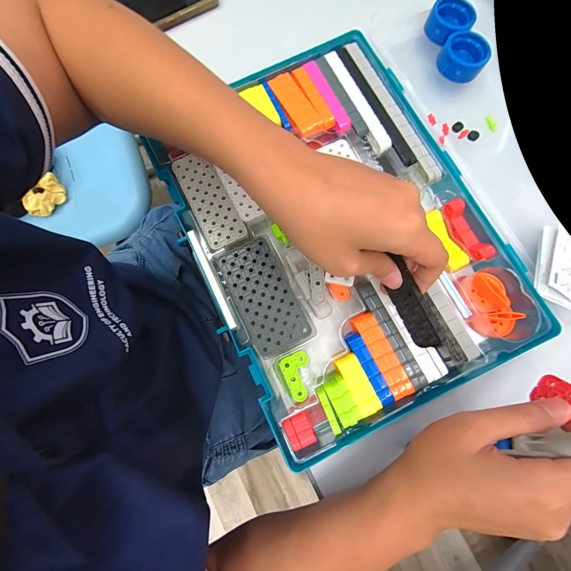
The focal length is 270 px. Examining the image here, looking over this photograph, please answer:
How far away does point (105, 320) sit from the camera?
21.5 centimetres

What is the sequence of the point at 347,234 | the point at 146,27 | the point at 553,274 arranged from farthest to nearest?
the point at 553,274 → the point at 146,27 → the point at 347,234

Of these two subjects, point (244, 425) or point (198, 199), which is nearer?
point (198, 199)

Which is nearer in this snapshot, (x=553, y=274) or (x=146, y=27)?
(x=146, y=27)

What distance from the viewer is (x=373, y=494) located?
7.94 inches

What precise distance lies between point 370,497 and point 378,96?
1.162ft

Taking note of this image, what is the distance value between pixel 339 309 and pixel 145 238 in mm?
369

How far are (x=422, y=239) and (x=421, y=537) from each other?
20.2cm

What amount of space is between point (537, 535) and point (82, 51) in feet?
1.327

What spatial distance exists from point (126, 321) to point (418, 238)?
22.8 centimetres

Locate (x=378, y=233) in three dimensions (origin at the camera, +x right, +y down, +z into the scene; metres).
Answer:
(0.053, -0.030, 0.153)

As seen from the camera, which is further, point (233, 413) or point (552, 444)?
point (233, 413)

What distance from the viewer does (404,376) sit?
0.226 m

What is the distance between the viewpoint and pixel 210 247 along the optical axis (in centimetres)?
25.2

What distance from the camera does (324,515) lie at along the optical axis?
0.215 meters

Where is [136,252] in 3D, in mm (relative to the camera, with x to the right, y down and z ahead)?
(-250, -55, 451)

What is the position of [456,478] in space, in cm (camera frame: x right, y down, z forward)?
(10.8, 12.3, 17.1)

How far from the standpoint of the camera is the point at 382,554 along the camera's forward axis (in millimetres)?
193

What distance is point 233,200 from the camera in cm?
25.9

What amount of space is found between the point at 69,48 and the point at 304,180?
0.599 feet

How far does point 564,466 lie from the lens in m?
0.153

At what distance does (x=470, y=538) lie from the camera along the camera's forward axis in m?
0.772

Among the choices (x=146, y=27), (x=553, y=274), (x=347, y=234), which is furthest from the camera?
(x=553, y=274)
